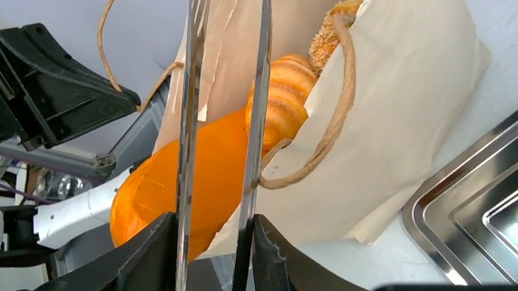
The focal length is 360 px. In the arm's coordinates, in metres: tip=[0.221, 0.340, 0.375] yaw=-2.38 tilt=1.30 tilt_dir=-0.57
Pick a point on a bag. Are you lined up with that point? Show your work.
Bag: pixel (422, 56)
Going straight down, the gripper lands at: (212, 221)
Offset right in the image ≈ 0.071 m
Offset up in the image ≈ 0.134 m
Image right, in the arm's axes = (cos(yaw), sin(yaw)) = (cos(-2.38), sin(-2.38)) = (-0.724, -0.690)
Image up, in the arm's axes = (-sin(yaw), cos(yaw)) = (0.690, -0.724)
Move = offset right · image right + offset up · image up = 0.071 · (-0.724, -0.690) + 0.134 · (0.690, -0.724) = (0.041, -0.146) m
New position = tip + move = (0.221, 0.340) + (0.041, -0.146) = (0.262, 0.194) m
Length of the move = √(0.041² + (-0.146)²) = 0.152 m
Lined up (within 0.02 m)? 0.152 ≥ 0.02, so no
